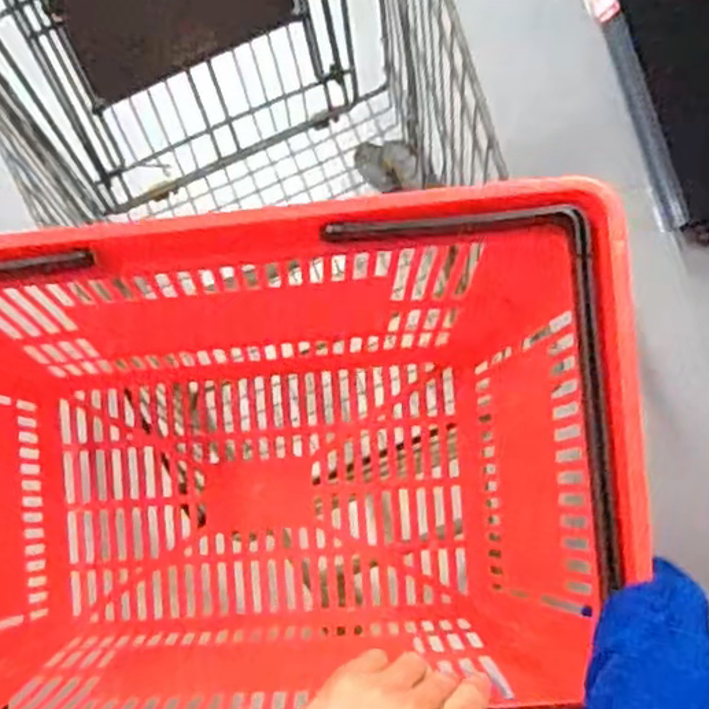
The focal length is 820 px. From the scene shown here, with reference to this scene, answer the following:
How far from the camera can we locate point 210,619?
689 mm

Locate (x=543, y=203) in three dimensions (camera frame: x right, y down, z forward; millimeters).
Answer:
(103, -80, 512)

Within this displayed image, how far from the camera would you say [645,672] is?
1.445 feet

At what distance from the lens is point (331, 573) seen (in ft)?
2.302

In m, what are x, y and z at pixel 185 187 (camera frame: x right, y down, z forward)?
(-0.230, -0.210, 1.116)

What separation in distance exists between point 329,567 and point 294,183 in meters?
0.586

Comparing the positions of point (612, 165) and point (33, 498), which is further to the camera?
point (612, 165)

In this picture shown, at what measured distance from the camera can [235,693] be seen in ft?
1.697

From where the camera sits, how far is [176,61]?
99.8 cm

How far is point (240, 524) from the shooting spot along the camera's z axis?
0.706 meters

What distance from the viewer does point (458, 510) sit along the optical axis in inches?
28.01

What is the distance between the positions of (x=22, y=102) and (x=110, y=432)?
1.469ft

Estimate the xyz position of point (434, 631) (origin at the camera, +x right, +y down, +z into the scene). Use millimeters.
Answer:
(60, 223, 637)

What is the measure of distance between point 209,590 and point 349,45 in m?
0.680

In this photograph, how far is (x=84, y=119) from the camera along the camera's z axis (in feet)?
3.258

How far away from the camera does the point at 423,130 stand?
102.4 centimetres

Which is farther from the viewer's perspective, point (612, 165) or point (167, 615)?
point (612, 165)

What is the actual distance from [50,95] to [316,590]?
0.647 meters

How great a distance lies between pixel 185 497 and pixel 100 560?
9.6 centimetres

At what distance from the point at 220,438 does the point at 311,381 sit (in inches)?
3.71
